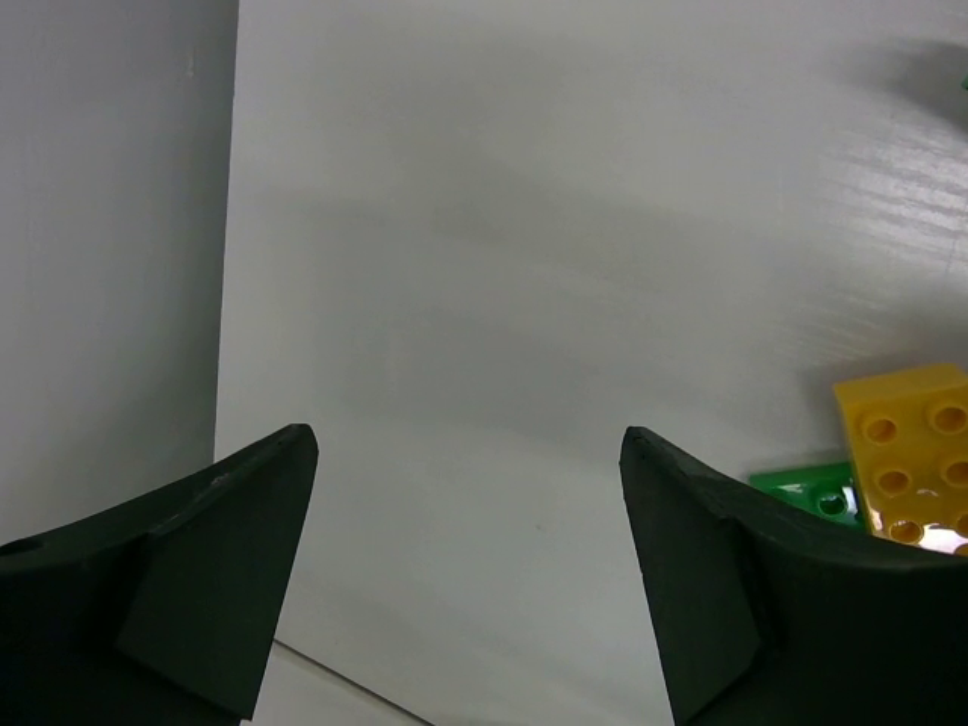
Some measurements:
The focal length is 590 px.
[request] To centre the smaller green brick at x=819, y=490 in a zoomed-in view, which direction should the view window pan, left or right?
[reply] right
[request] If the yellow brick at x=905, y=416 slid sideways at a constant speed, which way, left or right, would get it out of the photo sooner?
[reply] right
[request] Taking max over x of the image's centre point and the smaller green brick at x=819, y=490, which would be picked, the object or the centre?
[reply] the object
